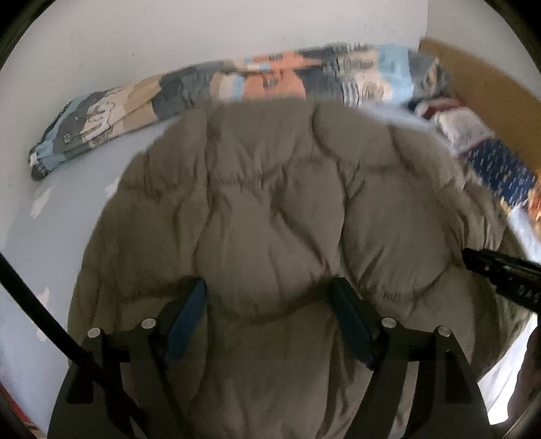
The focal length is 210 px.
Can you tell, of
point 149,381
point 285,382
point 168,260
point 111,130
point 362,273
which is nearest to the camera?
point 149,381

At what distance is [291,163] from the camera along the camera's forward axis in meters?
0.14

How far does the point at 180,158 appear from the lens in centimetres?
16.3

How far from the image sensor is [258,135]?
0.496 feet

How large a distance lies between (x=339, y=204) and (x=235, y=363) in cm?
10.9

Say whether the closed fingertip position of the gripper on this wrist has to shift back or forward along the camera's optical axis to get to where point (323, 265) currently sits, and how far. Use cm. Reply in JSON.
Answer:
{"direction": "back", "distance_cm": 2.2}

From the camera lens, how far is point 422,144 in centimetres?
17.0

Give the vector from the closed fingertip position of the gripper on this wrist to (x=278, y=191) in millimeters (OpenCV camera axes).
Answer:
(6, -57, 5)

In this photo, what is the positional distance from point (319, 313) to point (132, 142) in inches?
23.61

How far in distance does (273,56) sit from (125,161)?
1.866 ft

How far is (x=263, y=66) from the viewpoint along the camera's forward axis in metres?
0.50

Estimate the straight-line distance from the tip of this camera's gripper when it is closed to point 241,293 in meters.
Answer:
0.03

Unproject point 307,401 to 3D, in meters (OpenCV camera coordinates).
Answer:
(0.019, 0.087, 0.075)

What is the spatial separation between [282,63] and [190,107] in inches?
12.65

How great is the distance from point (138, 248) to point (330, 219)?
5.42 inches

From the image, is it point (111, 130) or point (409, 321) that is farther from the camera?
point (111, 130)

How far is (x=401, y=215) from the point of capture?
0.385 feet

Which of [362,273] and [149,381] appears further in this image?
[362,273]

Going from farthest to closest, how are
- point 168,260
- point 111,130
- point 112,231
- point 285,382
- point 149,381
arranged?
point 111,130 > point 112,231 > point 168,260 > point 285,382 > point 149,381

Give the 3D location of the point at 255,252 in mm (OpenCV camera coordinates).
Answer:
(-7, 15, 116)

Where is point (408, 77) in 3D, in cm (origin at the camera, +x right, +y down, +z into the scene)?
(47.3, -50.2, 44.7)

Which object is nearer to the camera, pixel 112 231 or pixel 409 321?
pixel 409 321

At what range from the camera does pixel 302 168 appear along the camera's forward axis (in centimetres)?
13.9

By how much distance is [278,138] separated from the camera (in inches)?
5.87

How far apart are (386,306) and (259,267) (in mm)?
75

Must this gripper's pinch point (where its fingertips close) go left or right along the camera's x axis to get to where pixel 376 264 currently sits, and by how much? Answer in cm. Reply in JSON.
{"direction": "right", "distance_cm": 6.1}

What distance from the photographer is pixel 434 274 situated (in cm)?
10.0
